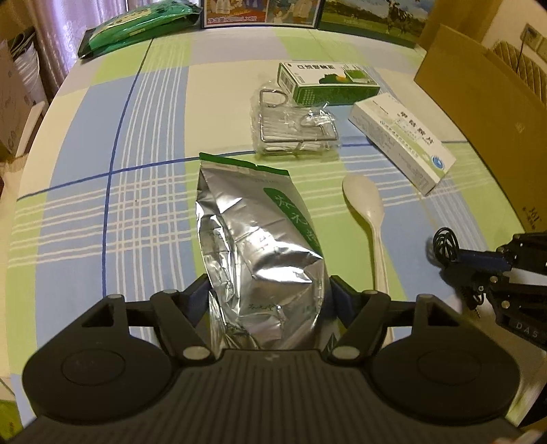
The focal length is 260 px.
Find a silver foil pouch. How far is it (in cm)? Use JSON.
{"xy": [261, 250], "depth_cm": 12.6}
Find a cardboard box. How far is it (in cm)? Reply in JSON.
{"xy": [388, 124], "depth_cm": 23.6}
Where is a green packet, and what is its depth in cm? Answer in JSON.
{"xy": [158, 19], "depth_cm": 29.2}
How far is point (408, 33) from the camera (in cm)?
41.3
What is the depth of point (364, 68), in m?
0.34
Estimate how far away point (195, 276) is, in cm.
16.7
